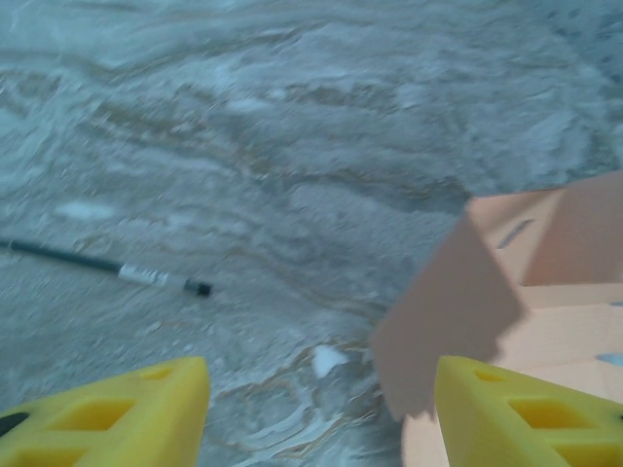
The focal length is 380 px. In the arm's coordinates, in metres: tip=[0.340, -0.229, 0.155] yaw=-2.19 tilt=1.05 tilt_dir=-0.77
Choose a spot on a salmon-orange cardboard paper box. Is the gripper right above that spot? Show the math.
Salmon-orange cardboard paper box: pixel (520, 315)
Going straight down, the gripper lands at: (257, 437)
Offset right in the image ≈ 0.070 m
Offset up in the image ≈ 0.026 m
Image right, in the arm's axes = (cos(yaw), sin(yaw)) = (cos(-2.19), sin(-2.19)) = (-0.580, -0.814)
Image up, in the arm's axes = (-sin(yaw), cos(yaw)) = (0.814, -0.580)
Move = offset right * image right + offset up * image up = 0.070 * (-0.580, -0.814) + 0.026 * (0.814, -0.580) = (-0.019, -0.072) m
Target = tip + move = (0.340, -0.229) + (-0.019, -0.072) = (0.321, -0.301) m
Length of the move = sqrt((-0.019)^2 + (-0.072)^2) = 0.074 m
Lined up (within 0.02 m)? 0.074 >= 0.02, so no
